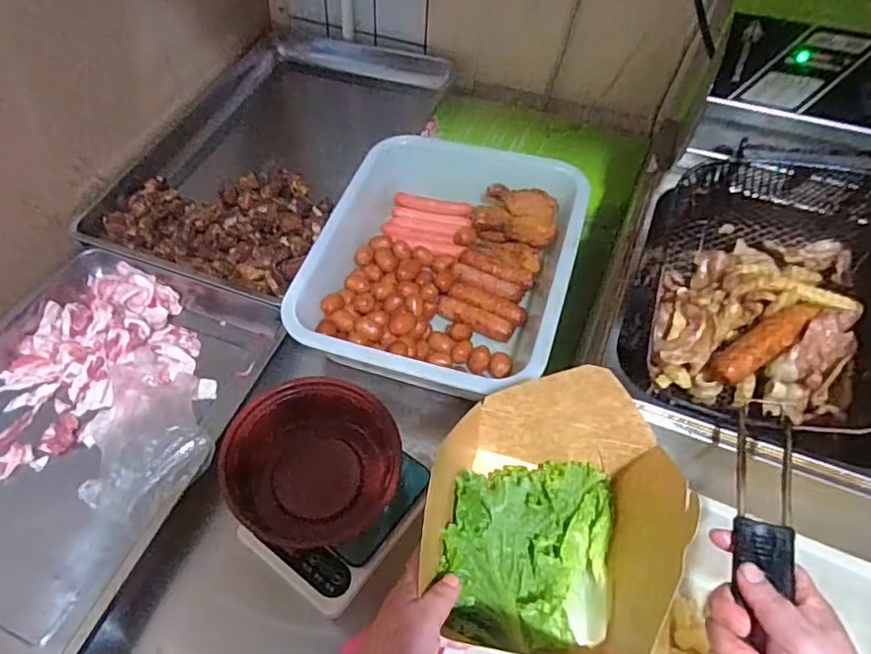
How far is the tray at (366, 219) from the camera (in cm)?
71.5
